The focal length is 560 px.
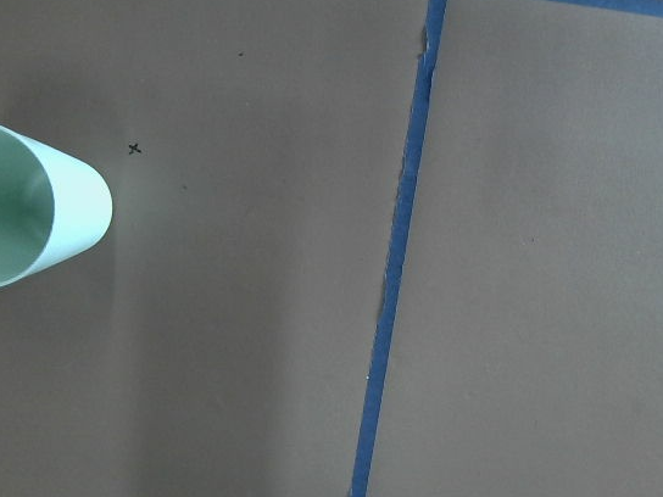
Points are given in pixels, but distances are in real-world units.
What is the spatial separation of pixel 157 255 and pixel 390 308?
5.67 inches

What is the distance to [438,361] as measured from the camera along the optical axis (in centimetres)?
33.9

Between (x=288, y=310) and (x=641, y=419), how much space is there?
0.735 ft

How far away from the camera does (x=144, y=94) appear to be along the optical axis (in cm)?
33.6

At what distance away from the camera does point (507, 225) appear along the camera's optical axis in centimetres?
33.1

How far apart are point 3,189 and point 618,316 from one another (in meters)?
0.364

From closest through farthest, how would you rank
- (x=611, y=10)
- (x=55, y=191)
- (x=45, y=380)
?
(x=55, y=191), (x=611, y=10), (x=45, y=380)

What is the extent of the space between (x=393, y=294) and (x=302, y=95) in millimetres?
129

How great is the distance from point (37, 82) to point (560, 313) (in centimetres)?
34.0

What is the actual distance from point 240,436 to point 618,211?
26.4 centimetres

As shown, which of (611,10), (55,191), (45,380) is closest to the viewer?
(55,191)

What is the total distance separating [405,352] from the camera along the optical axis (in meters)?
0.340

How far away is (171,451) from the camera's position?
1.151 feet

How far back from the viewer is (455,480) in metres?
0.344

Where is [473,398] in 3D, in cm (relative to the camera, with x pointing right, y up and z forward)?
(8.6, -9.1, 33.9)

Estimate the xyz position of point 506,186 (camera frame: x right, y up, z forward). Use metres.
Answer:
(0.103, 0.036, 0.329)

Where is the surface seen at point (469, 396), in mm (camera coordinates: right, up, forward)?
(84, -90, 339)

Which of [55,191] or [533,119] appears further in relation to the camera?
[533,119]

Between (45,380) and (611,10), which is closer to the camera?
(611,10)

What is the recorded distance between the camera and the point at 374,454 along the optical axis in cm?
34.5

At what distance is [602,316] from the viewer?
0.332 m

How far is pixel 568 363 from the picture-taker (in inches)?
13.19

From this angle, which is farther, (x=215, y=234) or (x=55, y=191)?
(x=215, y=234)
